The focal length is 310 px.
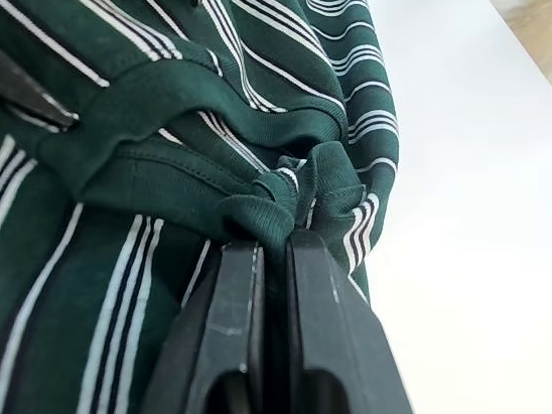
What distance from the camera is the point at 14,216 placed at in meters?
0.077

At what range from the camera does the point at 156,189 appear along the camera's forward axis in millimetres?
87

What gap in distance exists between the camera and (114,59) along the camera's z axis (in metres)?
0.087

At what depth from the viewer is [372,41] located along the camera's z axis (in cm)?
17.2

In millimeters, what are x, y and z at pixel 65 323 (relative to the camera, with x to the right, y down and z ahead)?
(-51, 28, 71)

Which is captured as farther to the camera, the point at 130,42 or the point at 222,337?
the point at 130,42

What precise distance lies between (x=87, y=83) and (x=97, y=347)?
71 millimetres

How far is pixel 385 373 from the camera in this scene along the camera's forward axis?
2.07 inches

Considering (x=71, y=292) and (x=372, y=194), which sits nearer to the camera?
(x=71, y=292)

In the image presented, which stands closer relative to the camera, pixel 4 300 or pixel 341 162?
pixel 4 300

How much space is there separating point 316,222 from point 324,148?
29mm

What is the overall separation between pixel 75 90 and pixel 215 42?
56mm

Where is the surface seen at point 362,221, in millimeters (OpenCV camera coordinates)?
(29, 5, 105)

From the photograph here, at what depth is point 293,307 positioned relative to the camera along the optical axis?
0.196 ft

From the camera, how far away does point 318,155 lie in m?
0.109

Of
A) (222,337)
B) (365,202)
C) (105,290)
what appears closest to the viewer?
(222,337)

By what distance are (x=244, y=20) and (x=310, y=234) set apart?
0.107 m

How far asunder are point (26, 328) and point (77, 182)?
0.038m

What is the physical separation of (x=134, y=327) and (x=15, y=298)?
1.15 inches

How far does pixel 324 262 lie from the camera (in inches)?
2.73

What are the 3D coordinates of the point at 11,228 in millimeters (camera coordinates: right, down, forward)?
(-68, 5, 76)

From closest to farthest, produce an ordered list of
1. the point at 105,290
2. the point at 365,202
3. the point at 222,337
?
the point at 222,337, the point at 105,290, the point at 365,202

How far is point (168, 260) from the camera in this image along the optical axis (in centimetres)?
8.6
